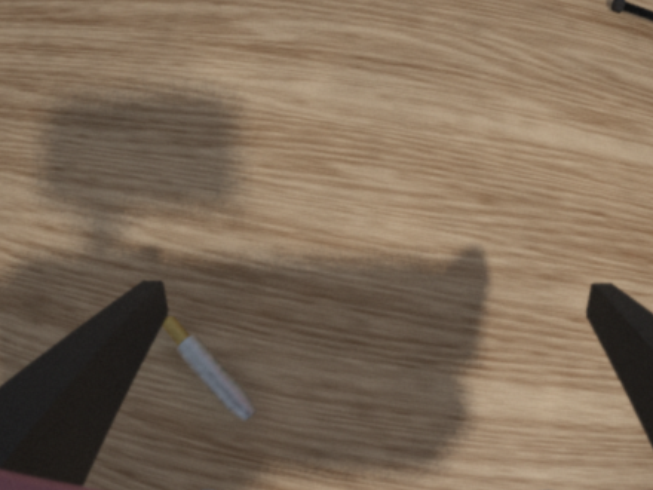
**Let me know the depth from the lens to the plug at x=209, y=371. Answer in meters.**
0.173 m

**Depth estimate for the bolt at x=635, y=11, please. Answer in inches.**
8.3 in

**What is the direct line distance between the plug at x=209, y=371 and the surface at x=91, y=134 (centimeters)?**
11.2 cm

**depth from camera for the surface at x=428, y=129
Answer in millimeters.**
203 mm

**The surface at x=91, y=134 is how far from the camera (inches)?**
8.4 in

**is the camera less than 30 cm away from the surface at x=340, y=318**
Yes

